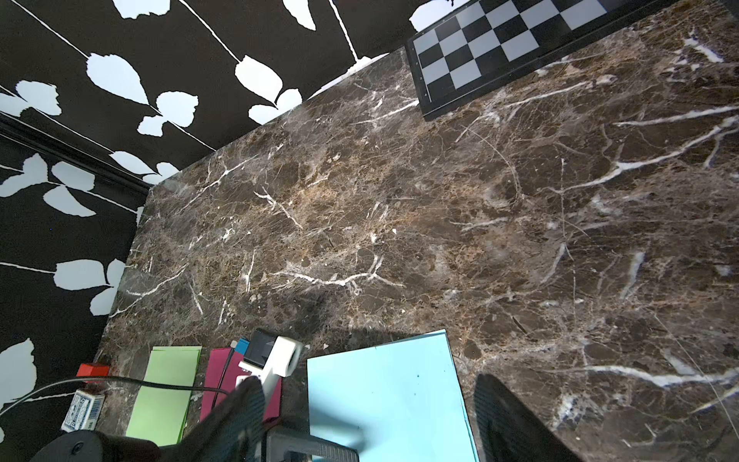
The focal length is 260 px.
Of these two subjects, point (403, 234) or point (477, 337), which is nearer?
point (477, 337)

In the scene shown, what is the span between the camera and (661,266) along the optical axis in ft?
0.71

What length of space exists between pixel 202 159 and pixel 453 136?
62.1 cm

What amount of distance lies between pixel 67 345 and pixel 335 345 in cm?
69.0

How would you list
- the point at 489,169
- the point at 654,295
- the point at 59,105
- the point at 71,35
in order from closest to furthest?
1. the point at 654,295
2. the point at 489,169
3. the point at 71,35
4. the point at 59,105

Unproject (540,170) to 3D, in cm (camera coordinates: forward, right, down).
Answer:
(28.3, 19.2, -6.8)

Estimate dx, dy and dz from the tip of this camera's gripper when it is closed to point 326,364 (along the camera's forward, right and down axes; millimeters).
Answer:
(226, -48, 96)

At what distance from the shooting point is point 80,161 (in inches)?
25.91

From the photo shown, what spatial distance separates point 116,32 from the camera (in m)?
0.44

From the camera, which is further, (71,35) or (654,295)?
(71,35)

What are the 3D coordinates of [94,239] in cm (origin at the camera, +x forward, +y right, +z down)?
(66.0, -69.3, 0.4)

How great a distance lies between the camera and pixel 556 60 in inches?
12.38

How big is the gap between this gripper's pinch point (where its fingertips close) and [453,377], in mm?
199

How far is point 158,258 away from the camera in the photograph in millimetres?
598

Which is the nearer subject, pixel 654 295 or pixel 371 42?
pixel 654 295

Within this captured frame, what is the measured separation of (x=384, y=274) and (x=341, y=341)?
94 millimetres

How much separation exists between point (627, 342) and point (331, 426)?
0.957 ft

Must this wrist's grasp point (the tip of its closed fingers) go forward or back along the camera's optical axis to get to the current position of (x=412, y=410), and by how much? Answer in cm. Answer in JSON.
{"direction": "forward", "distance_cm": 16.8}

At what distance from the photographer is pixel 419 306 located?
29.4cm

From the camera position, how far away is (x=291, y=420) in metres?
0.32

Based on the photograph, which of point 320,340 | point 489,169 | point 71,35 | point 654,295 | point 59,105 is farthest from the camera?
point 59,105

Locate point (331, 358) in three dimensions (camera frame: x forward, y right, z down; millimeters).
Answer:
(321, -43, 140)

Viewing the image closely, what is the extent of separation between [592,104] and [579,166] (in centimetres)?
7.3

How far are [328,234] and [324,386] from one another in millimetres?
188

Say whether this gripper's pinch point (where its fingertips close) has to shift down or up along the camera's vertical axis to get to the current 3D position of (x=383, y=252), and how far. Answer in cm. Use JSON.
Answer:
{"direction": "up", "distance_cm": 3.2}

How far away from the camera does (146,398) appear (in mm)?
452

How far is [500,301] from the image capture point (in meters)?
0.26
